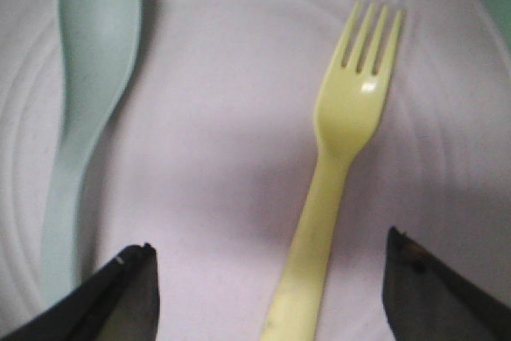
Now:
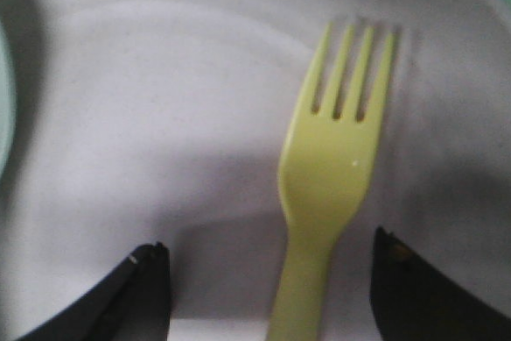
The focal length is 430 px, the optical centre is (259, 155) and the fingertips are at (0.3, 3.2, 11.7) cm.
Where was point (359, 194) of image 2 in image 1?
[371, 126]
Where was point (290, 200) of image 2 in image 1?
[321, 127]
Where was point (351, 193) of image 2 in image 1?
[366, 125]
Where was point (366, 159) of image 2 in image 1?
[378, 102]
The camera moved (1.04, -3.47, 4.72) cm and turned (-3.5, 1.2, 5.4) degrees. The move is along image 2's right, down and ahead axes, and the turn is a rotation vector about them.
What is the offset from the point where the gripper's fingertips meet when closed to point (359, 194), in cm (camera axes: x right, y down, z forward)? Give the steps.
Match in image 1: (371, 126)
Lens distortion: small
Without the rotation = (371, 126) rotated by (3.5, -1.2, -5.4) degrees = (358, 90)
Shift in y = 90 - 194 = -104 px
Pixels from centre = 90 - 155 = -65 px
Depth = (focal length * move down - pixels from centre * move ahead) / shift = (430 * (-3.47) - (-65) * 4.72) / (-104) = (-1492.1 - (-306.8)) / (-104) = -1185.3 / (-104) = 11.4 cm
Right of the camera = (x - centre x) * depth / focal length = (359 - 259) * 11.4 / 430 = 2.7 cm
Down from the camera = (y - centre y) * depth / focal length = (194 - 155) * 11.4 / 430 = 1.0 cm
Offset = (right, down, depth) - fingertips = (2.7, 1.0, 11.4) - (0.3, 3.2, 11.7) = (2.4, -2.2, -0.3) cm
Would closing now pinch that exact spot? no
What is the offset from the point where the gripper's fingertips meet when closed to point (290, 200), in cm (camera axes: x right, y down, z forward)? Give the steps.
Match in image 1: (321, 127)
Lens distortion: small
Without the rotation = (321, 127) rotated by (3.5, -1.2, -5.4) degrees = (308, 95)
Shift in y = 95 - 200 = -105 px
Pixels from centre = 95 - 155 = -60 px
Depth = (focal length * move down - pixels from centre * move ahead) / shift = (430 * (-3.47) - (-60) * 4.72) / (-105) = (-1492.1 - (-283.2)) / (-105) = -1208.9 / (-105) = 11.5 cm
Right of the camera = (x - centre x) * depth / focal length = (290 - 259) * 11.5 / 430 = 0.8 cm
Down from the camera = (y - centre y) * depth / focal length = (200 - 155) * 11.5 / 430 = 1.2 cm
Offset = (right, down, depth) - fingertips = (0.8, 1.2, 11.5) - (0.3, 3.2, 11.7) = (0.5, -2.0, -0.2) cm
Would closing now pinch that exact spot? no
